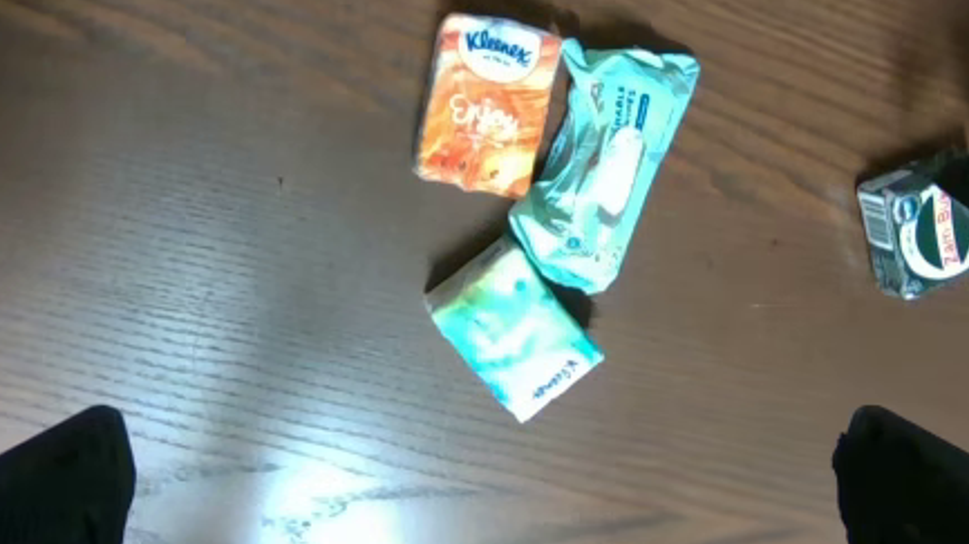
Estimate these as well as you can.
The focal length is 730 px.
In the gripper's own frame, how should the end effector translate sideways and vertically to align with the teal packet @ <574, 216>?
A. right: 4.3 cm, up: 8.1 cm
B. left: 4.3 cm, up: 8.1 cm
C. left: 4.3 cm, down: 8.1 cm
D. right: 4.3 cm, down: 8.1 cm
D. right: 4.3 cm, down: 8.1 cm
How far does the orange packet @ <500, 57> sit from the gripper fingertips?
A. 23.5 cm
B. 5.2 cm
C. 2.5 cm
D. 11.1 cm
A. 23.5 cm
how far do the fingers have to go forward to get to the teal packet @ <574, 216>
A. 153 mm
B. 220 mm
B. 220 mm
